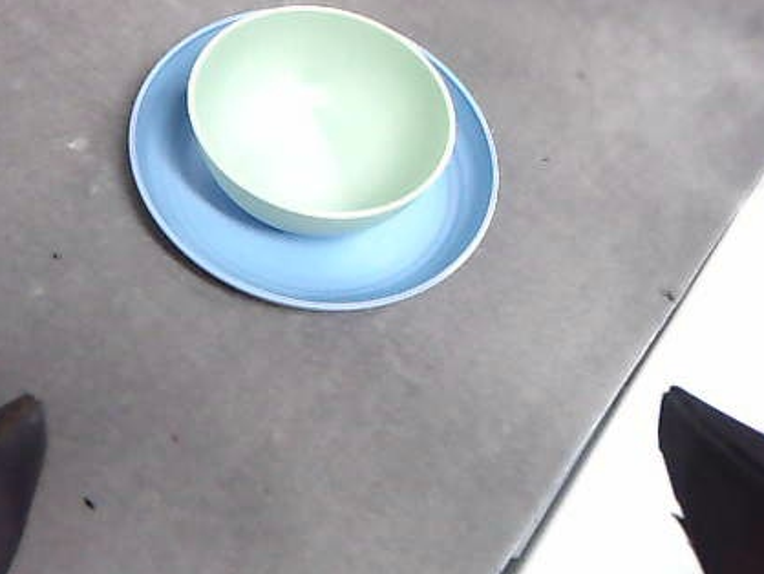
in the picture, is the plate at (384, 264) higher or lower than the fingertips higher
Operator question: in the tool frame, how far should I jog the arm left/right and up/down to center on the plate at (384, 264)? right by 0.6 in, then down by 4.2 in
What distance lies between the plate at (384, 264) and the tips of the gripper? 12.4 in
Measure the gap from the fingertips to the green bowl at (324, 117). 14.6 in
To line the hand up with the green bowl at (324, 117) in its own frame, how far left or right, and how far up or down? left by 0.8 in, then down by 1.8 in
